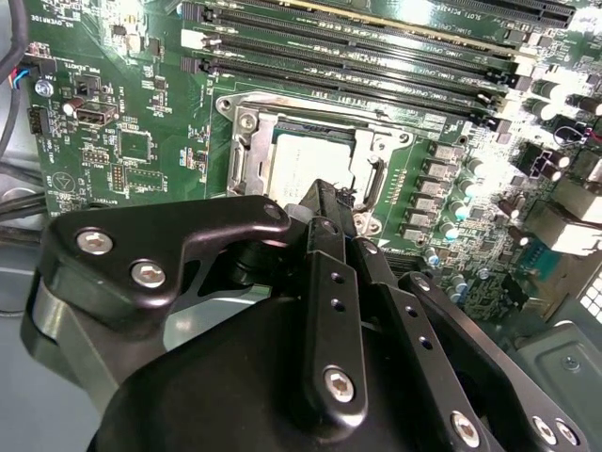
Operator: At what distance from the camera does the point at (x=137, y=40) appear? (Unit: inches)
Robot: about 6.7 in
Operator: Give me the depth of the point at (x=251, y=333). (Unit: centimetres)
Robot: about 7.6 cm
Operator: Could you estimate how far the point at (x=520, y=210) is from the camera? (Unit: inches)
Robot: about 8.7 in
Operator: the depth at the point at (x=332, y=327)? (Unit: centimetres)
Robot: about 7.6 cm
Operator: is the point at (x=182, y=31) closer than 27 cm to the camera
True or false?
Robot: true
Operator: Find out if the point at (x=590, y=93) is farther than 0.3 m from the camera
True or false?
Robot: false
